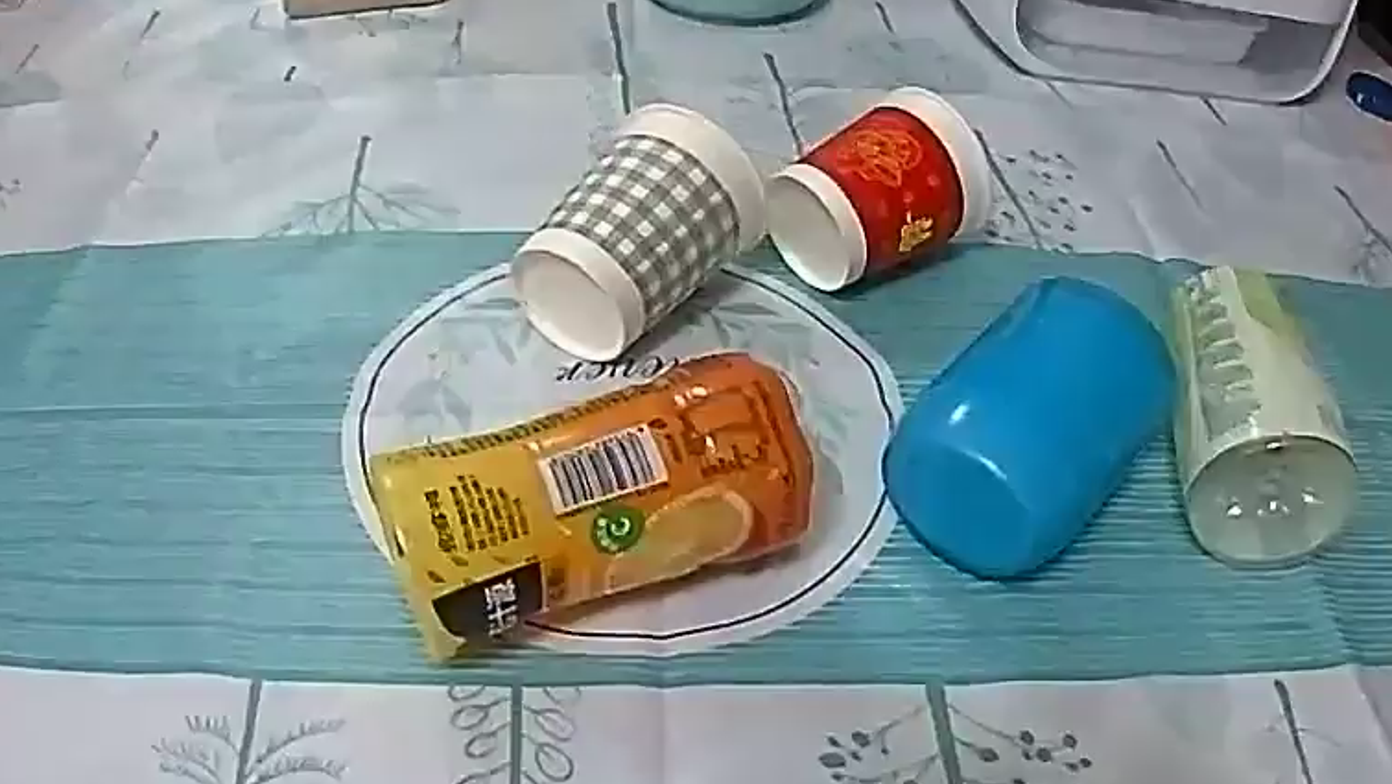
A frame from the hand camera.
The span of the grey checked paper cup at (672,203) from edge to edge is 6cm.
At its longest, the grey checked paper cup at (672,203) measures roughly 10cm.
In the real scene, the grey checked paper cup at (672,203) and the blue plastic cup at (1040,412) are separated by 15cm, point to point.
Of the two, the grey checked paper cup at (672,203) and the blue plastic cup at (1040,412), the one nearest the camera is the blue plastic cup.
